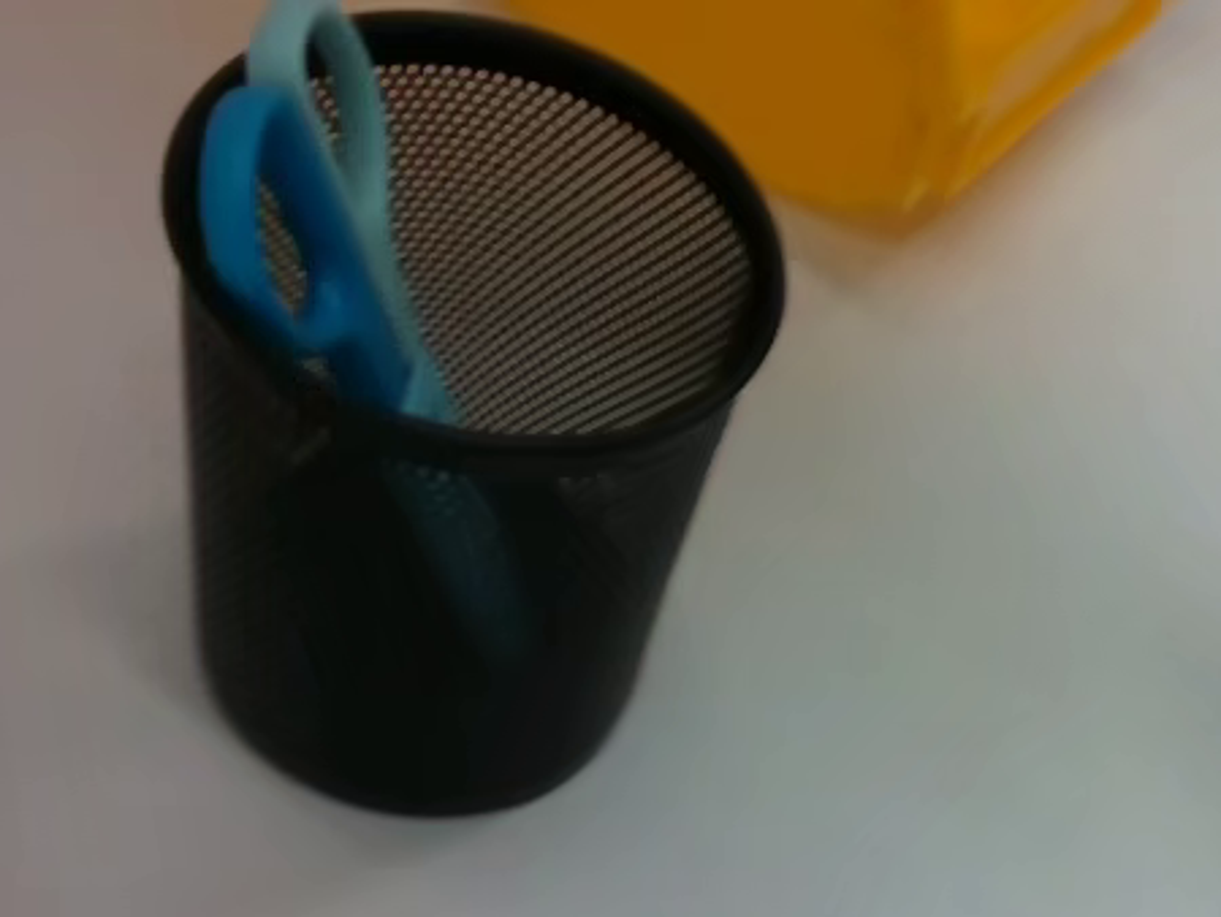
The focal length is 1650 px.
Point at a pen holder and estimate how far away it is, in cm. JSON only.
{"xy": [405, 625], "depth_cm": 24.6}
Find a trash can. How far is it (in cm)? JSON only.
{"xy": [869, 82], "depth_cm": 35.6}
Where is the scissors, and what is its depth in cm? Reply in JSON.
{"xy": [310, 245], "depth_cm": 22.7}
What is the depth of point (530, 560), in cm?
23.4
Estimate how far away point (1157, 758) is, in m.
0.338
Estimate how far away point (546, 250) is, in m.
0.277
